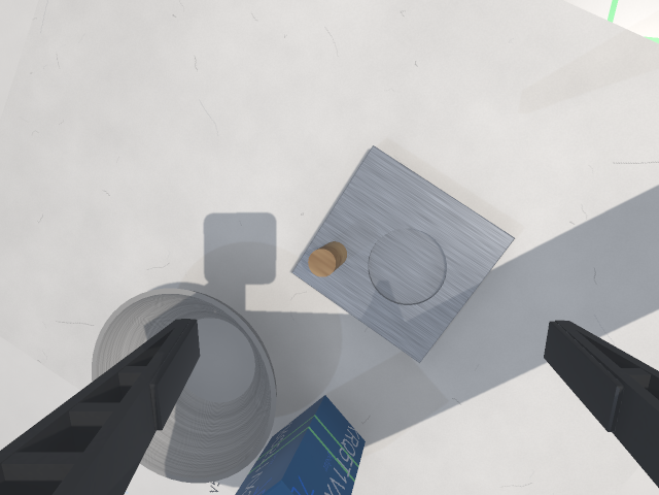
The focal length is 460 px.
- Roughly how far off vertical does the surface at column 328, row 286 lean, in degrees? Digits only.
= 90
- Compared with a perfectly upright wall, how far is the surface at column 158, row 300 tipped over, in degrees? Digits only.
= 25
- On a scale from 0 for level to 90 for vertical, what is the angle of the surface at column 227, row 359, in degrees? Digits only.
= 0
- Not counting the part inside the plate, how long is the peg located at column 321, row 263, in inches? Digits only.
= 1
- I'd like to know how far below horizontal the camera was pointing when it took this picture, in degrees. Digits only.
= 75
